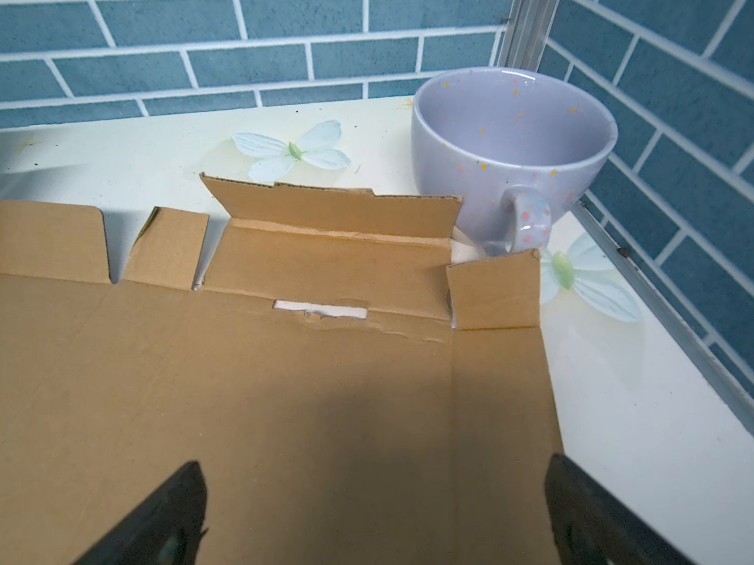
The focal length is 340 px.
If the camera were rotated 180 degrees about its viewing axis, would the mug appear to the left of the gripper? yes
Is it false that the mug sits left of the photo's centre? yes
